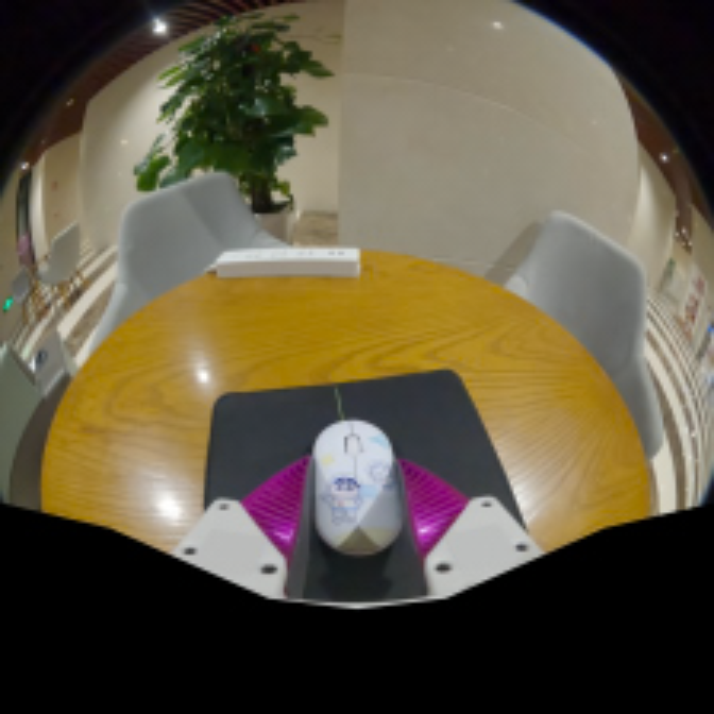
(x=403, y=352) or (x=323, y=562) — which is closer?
(x=323, y=562)

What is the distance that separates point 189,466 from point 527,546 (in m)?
0.247

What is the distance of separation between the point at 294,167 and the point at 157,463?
12.912ft

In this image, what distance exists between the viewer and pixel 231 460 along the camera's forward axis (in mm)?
205

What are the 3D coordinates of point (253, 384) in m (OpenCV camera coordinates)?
(-0.105, 0.028, 0.268)

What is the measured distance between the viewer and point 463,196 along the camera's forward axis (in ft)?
2.444

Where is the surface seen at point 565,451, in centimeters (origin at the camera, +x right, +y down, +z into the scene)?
(21.3, 9.7, 21.2)

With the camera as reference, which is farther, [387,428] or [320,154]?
[320,154]

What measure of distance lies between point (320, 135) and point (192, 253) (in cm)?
311.9

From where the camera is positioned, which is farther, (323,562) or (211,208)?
(211,208)

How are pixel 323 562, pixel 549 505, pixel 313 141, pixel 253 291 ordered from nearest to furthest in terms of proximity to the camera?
pixel 323 562
pixel 549 505
pixel 253 291
pixel 313 141

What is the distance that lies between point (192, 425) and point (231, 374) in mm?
71

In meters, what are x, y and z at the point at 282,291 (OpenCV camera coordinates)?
(-0.109, -0.093, 0.388)

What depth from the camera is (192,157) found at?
2.583ft

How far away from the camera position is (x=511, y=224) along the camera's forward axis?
2.647ft

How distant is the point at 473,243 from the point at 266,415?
0.914 m

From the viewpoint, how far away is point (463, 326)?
34.4 centimetres

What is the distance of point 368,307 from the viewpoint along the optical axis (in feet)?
1.196

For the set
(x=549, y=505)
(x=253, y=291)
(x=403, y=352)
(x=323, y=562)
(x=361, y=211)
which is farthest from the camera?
(x=361, y=211)

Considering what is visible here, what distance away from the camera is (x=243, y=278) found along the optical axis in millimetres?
415

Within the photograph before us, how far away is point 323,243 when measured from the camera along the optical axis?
260.6 cm

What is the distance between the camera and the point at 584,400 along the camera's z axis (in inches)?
10.12

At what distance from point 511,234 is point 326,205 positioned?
128.28 inches
